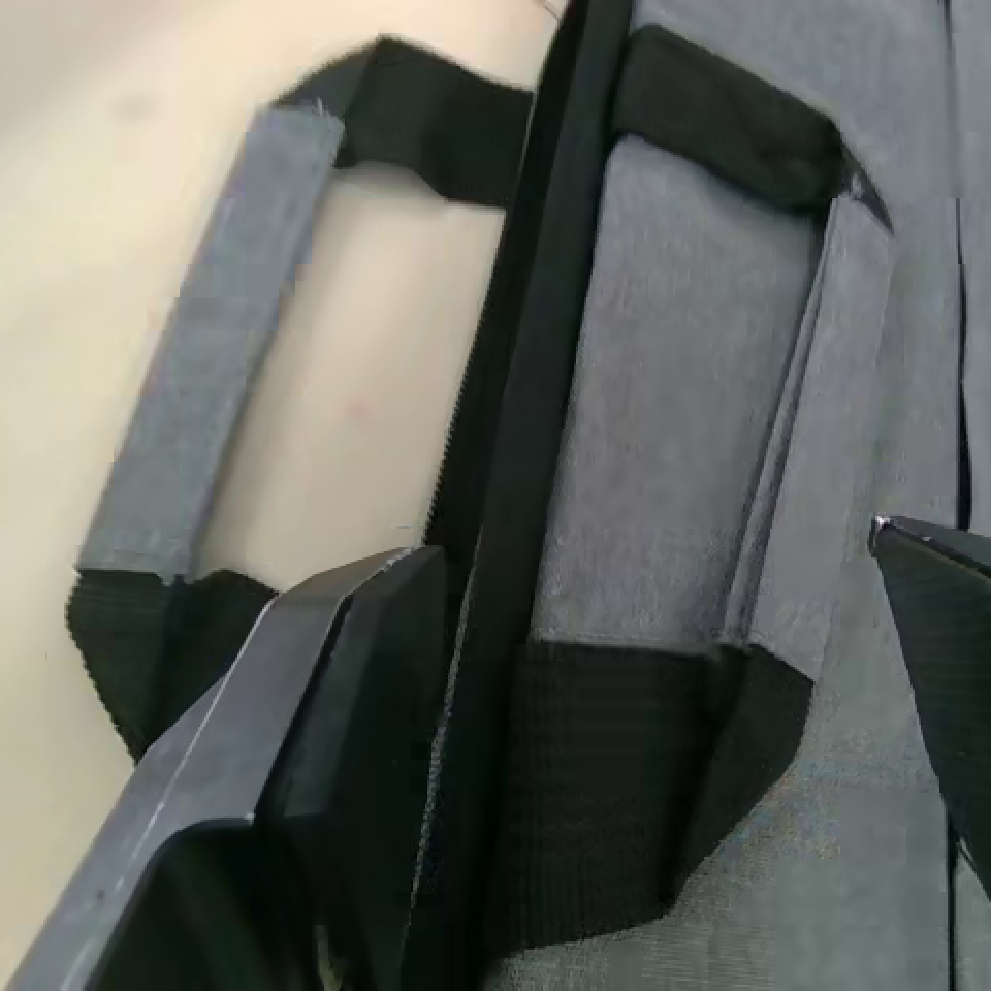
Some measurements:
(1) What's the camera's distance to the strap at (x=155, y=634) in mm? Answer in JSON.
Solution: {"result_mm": 108}
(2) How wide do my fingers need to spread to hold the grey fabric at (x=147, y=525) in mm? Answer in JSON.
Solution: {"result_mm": 15}
